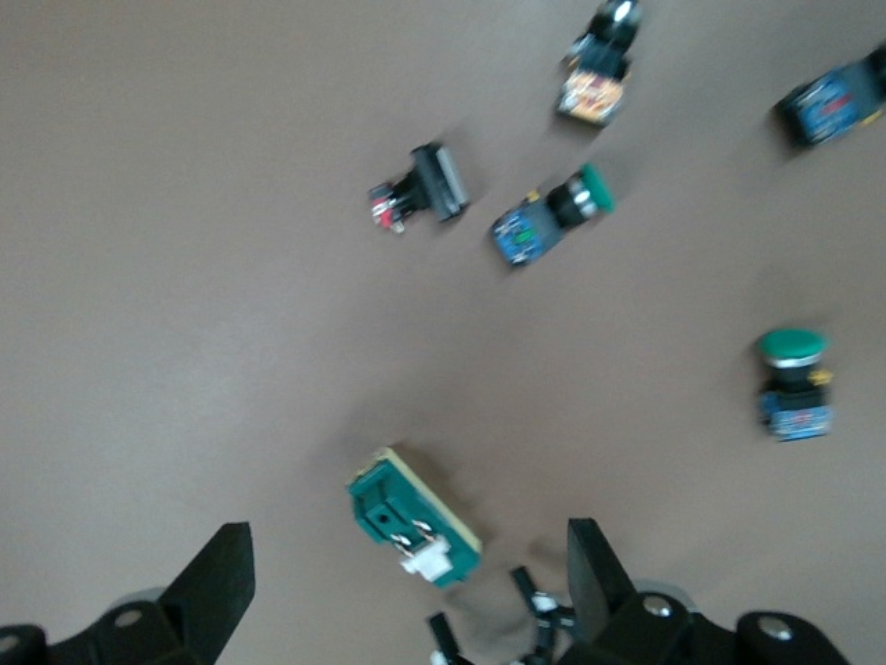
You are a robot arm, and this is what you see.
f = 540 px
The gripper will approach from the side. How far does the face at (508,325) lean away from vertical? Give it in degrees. 90
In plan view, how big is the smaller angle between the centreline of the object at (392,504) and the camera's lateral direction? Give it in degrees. 49
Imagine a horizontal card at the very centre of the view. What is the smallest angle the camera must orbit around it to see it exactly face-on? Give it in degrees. 18
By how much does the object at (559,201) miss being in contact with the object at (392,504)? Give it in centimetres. 21.5
